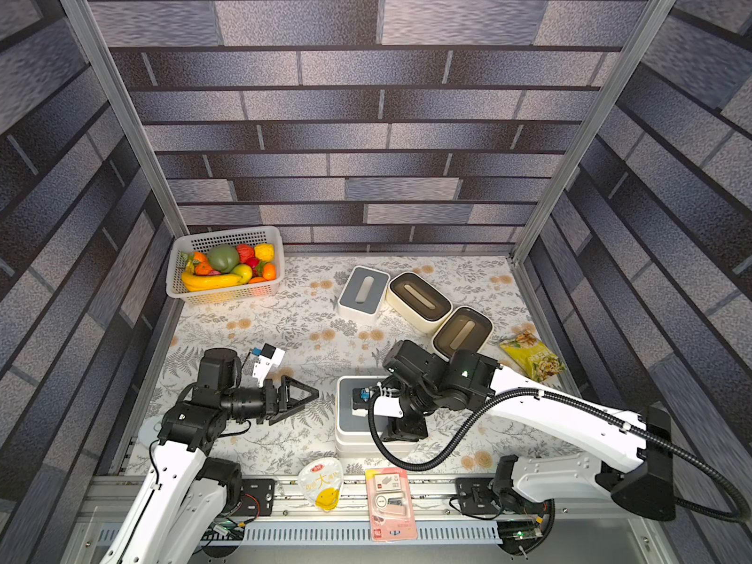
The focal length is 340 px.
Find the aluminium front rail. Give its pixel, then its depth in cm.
(96, 488), 78.0 cm
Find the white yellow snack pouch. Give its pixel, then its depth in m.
(321, 479), 0.700 m
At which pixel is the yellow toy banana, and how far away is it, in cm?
(191, 281), 102.0 cm
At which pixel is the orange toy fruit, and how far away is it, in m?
(269, 272), 1.118 m
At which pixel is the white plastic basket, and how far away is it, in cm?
(205, 266), 112.0 cm
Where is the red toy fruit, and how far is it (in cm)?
(246, 253), 114.5 cm
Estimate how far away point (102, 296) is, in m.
0.80
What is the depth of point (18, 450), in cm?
59.2
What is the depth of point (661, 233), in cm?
71.2
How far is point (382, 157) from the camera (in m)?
1.00
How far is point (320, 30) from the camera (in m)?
0.76
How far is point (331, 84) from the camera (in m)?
0.84
